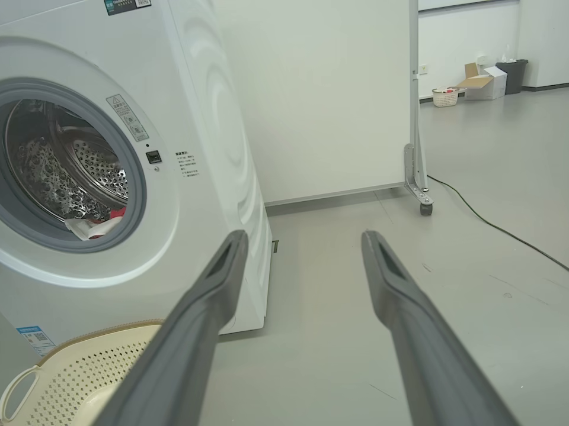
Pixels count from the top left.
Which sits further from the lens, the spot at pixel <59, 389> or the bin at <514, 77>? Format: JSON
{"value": "bin at <514, 77>"}
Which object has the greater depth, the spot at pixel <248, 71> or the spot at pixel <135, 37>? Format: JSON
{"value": "spot at pixel <248, 71>"}
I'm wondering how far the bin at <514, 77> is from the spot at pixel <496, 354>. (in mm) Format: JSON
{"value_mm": 3237}
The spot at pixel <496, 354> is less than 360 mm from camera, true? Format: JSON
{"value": false}
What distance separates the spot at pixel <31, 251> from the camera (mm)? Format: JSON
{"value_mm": 599}
